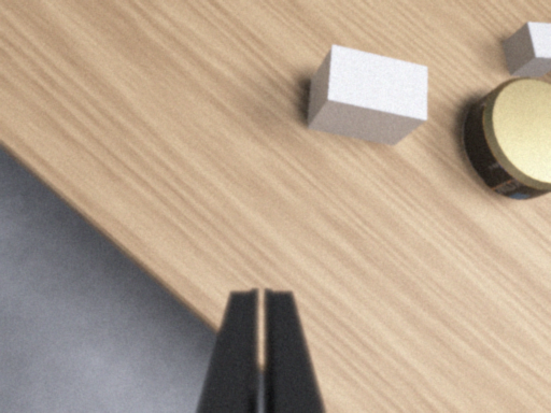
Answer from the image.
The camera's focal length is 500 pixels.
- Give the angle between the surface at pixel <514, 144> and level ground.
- 0 degrees
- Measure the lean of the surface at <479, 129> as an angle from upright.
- 1 degree
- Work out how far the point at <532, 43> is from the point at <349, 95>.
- 0.170 meters
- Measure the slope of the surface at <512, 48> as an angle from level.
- 90 degrees
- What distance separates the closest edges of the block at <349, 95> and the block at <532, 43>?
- 0.105 meters
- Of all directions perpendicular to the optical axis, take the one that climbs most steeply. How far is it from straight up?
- 70 degrees
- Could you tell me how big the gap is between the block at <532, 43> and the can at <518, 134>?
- 0.020 meters
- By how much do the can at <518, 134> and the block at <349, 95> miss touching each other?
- 0.051 meters
